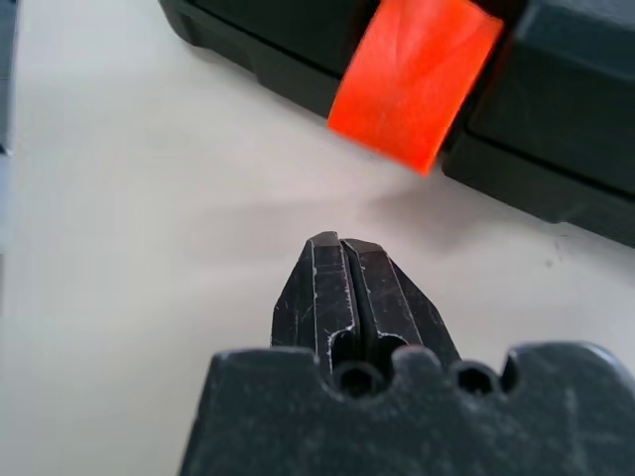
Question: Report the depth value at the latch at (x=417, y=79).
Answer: The depth is 8.4 centimetres.

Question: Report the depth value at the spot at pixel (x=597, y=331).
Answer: The depth is 10.9 centimetres.

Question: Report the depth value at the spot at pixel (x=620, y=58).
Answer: The depth is 8.1 centimetres.

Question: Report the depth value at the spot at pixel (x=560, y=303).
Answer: The depth is 11.2 centimetres.

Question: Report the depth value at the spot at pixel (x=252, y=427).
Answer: The depth is 4.3 centimetres.

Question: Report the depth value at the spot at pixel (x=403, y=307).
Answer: The depth is 6.7 centimetres.

